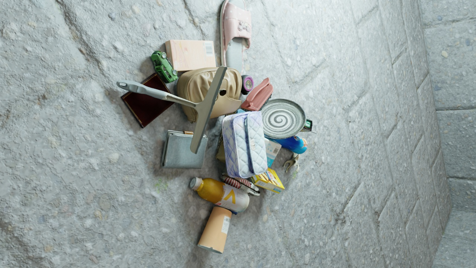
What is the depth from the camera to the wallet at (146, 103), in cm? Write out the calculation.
Opposite edges: (130, 111), (166, 86)
True size across the view ≈ 11.4 cm
Size in pixels = √((166 - 130)² + (111 - 86)²) = 44 px
Focal length ≈ 340 px
Distance from the camera = focal length · true size / size in pixels = 340 · 11.4 / 44 = 88.1 cm
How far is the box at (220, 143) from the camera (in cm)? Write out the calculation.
Opposite edges: (239, 108), (218, 160)
True size across the view ≈ 17.9 cm
Size in pixels = √((239 - 218)² + (160 - 108)²) = 56 px
Distance from the camera = focal length · true size / size in pixels = 340 · 17.9 / 56 = 108.7 cm
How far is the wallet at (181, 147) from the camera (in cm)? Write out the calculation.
Opposite edges: (163, 149), (206, 149)
True size across the view ≈ 11.9 cm
Size in pixels = 206 - 163 = 43 px
Distance from the camera = focal length · true size / size in pixels = 340 · 11.9 / 43 = 94.1 cm
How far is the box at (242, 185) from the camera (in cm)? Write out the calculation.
Opposite edges: (221, 174), (260, 193)
True size across the view ≈ 13.8 cm
Size in pixels = √((260 - 221)² + (193 - 174)²) = 43 px
Distance from the camera = focal length · true size / size in pixels = 340 · 13.8 / 43 = 109.1 cm
